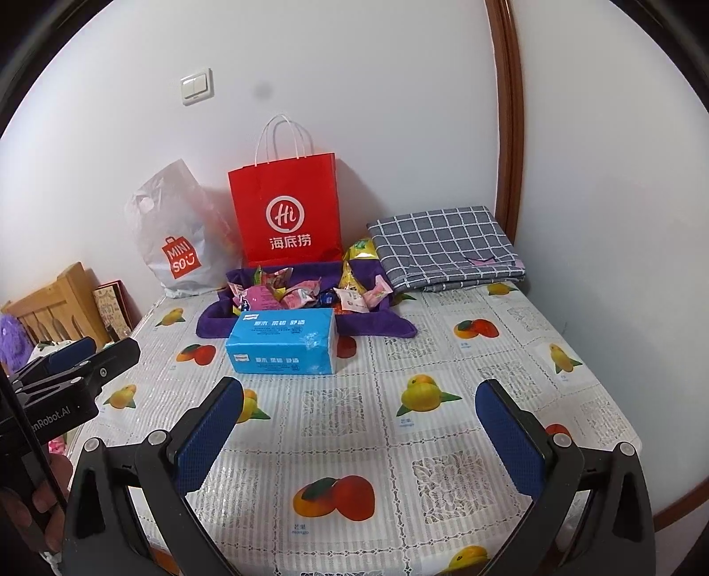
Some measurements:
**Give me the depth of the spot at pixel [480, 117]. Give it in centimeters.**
55.4

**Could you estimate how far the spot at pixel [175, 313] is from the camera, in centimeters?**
53.2

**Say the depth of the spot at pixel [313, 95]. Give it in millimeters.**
503

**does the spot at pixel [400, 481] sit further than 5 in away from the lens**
Yes

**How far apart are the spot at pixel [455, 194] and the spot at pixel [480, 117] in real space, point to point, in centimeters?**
23.9

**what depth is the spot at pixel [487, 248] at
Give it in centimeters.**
61.0

